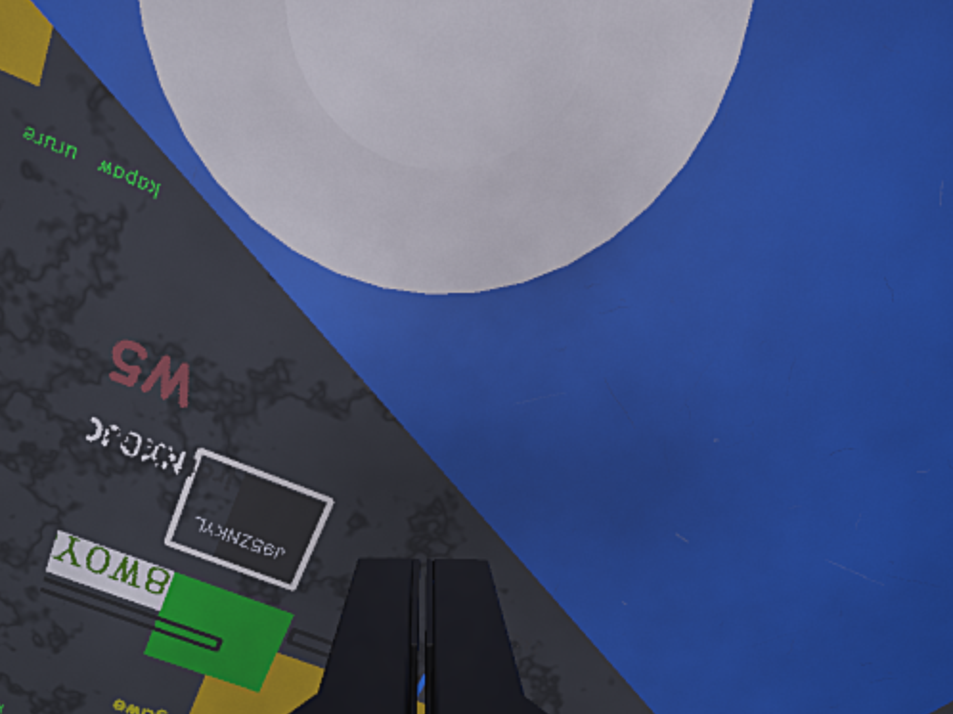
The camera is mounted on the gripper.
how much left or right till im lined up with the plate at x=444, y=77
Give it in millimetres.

Best guess: 5 millimeters to the right.

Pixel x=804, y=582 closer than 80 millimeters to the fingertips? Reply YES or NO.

NO.

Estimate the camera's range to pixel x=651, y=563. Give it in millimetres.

Roughly 232 millimeters from the viewpoint.

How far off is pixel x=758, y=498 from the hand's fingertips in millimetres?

It's 172 millimeters.

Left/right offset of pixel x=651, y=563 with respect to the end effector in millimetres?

For pixel x=651, y=563: 83 millimeters to the right.

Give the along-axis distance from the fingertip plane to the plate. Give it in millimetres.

Something like 115 millimeters.

